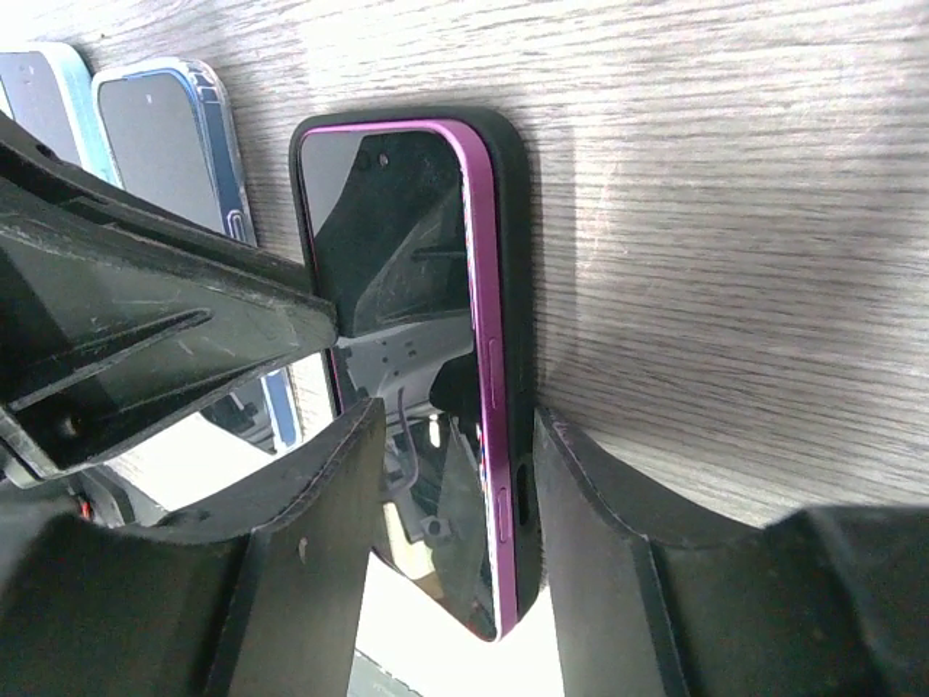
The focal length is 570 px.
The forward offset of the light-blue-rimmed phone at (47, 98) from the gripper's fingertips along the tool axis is 14.5cm.
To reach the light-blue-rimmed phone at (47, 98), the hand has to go left.
